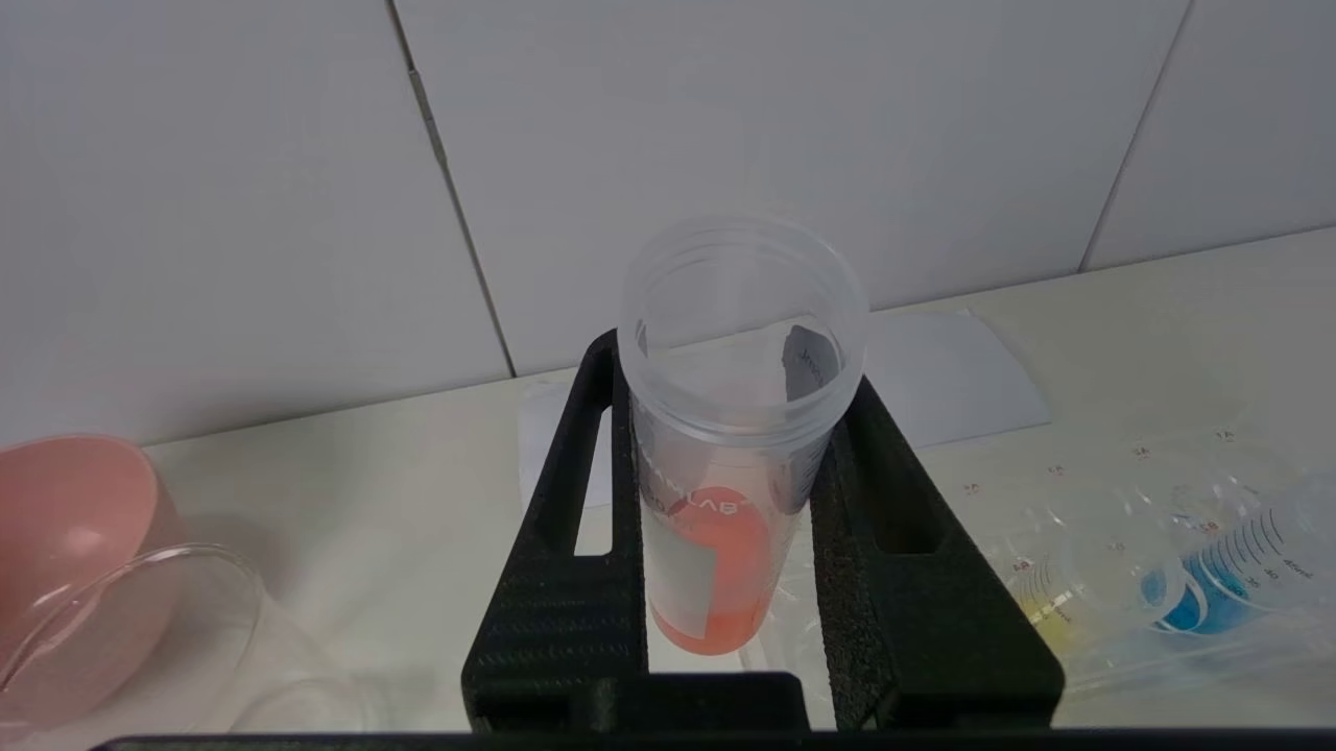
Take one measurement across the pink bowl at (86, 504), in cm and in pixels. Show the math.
Physical size: about 12.9 cm
Opposite edges: (91, 435), (91, 708)
Size in the image = 708 - 435 = 273 px
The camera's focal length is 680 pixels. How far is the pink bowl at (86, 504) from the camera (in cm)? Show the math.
Distance = focal length * physical size / size in the image = 680 * 12.9 / 273 = 32.1 cm
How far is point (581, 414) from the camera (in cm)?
10.5
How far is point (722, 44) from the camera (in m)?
0.329
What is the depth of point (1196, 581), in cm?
23.9
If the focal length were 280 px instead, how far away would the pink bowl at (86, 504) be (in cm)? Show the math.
Distance = focal length * physical size / size in the image = 280 * 12.9 / 273 = 13.2 cm
